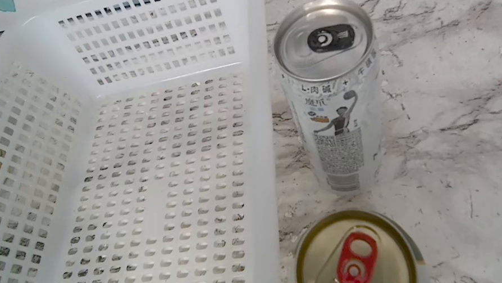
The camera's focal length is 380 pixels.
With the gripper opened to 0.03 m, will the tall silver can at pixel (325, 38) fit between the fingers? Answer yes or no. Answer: No.
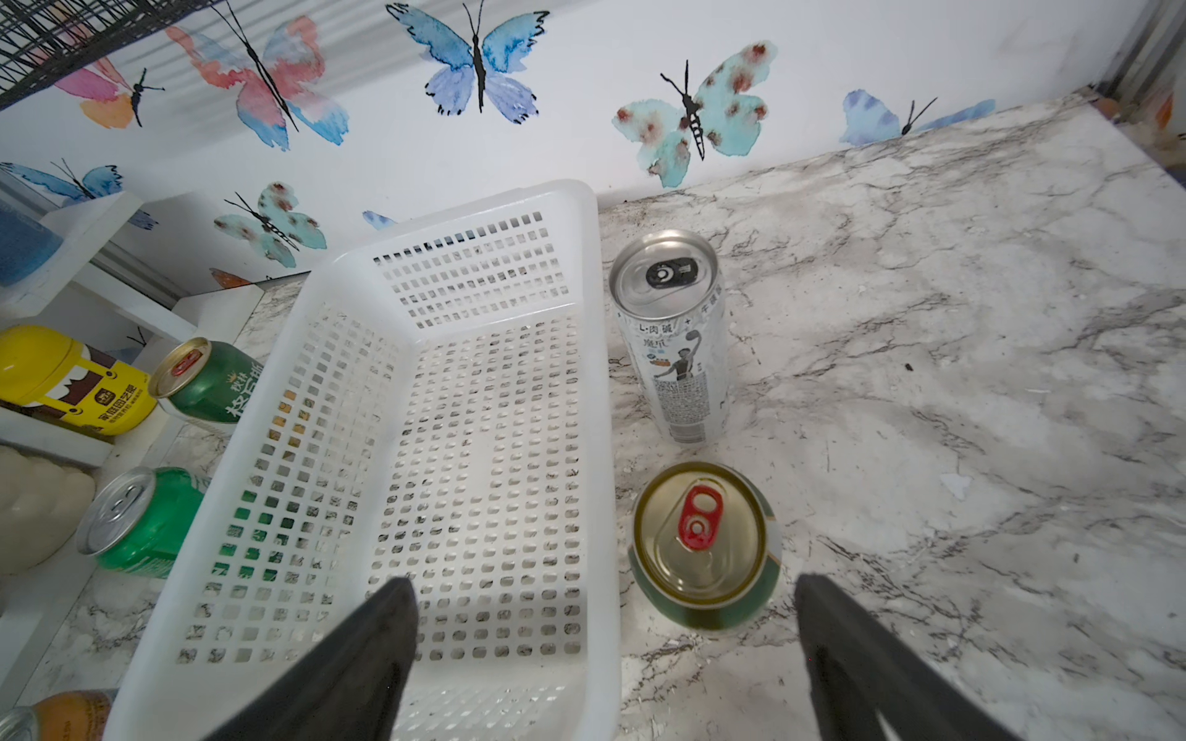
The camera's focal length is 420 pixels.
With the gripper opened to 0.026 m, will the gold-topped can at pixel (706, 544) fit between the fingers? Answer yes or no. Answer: No.
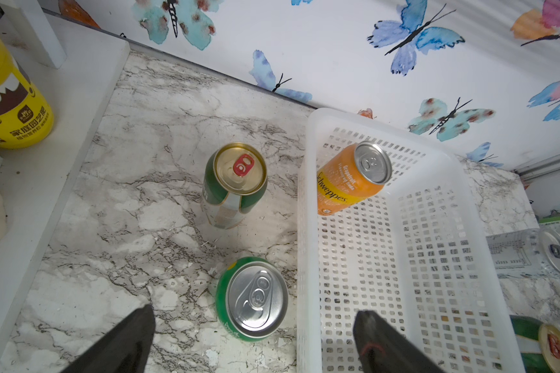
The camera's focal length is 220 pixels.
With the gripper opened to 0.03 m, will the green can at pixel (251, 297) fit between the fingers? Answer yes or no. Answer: No.
